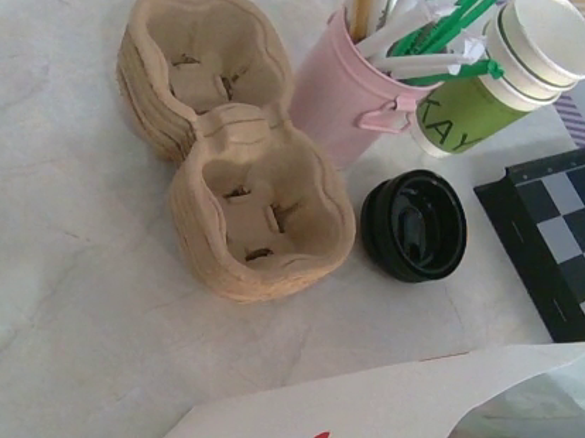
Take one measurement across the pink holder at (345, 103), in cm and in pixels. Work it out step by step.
Physical span ≈ 9.0 cm
Edges: (304, 62), (395, 133)
Span in pixels = √((395 − 304)² + (133 − 62)²) = 115 px
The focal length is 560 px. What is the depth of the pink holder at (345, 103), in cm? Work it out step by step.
Distance = focal length × physical span ÷ span in pixels = 560 × 9.0 ÷ 115 = 43.8 cm
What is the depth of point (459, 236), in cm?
46.2
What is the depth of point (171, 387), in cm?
36.8
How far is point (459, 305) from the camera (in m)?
0.49
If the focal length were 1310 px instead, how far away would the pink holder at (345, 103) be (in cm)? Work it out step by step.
Distance = focal length × physical span ÷ span in pixels = 1310 × 9.0 ÷ 115 = 102.5 cm
